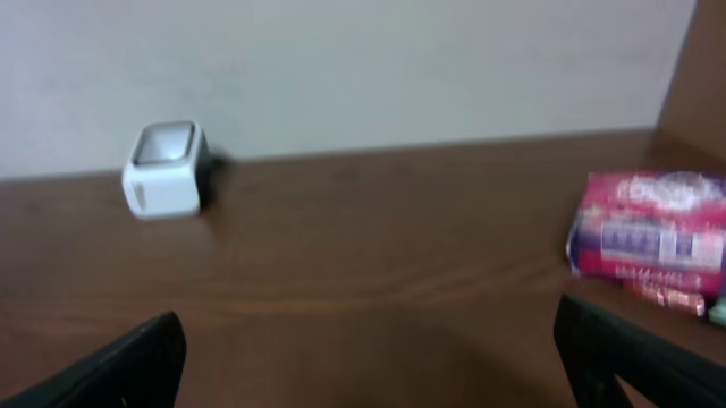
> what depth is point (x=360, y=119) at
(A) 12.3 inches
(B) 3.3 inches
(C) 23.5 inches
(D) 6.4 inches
C
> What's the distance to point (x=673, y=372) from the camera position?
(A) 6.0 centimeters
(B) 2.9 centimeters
A
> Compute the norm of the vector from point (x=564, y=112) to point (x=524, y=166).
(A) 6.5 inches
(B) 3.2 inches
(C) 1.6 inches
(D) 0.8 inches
A
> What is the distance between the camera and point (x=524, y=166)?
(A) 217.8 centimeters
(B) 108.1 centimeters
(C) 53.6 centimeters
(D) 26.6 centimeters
C
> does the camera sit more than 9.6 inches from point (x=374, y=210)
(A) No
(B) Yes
B
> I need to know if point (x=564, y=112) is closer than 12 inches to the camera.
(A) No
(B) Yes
A
